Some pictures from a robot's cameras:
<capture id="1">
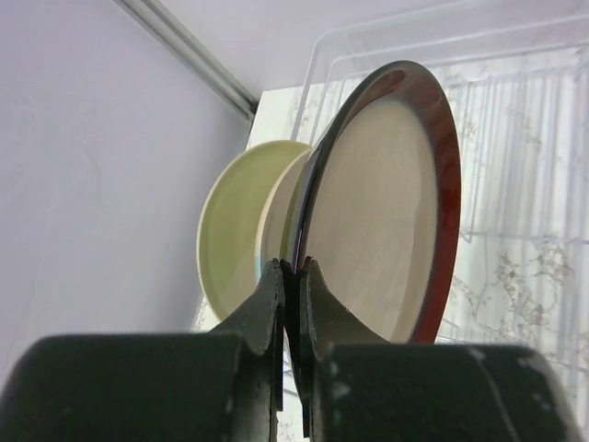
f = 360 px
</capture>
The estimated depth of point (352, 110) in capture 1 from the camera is 5.9 inches.
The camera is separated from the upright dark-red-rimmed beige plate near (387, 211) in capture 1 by 8.4 inches.
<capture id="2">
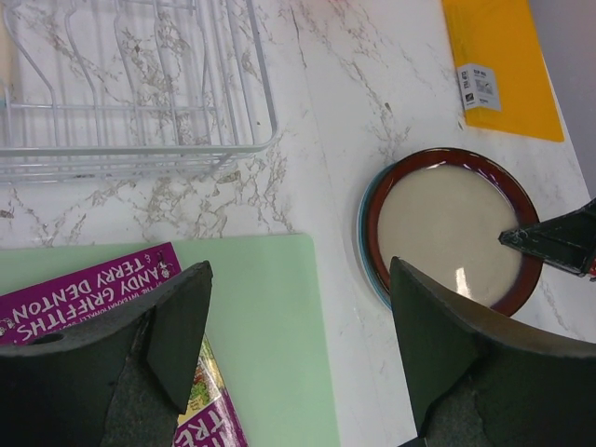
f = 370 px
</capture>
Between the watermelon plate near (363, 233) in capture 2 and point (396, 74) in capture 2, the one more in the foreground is the watermelon plate near (363, 233) in capture 2.
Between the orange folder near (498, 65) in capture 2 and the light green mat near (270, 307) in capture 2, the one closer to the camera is the light green mat.
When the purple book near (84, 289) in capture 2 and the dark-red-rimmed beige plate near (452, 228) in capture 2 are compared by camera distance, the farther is the dark-red-rimmed beige plate.
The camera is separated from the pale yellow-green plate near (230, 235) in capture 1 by 12.7 inches.
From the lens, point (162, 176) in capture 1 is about 20.8 inches away.
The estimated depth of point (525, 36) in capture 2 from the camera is 25.6 inches.
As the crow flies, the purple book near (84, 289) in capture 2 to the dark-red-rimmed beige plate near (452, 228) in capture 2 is 14.4 inches.
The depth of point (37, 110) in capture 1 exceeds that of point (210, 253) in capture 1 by 3.0 inches.
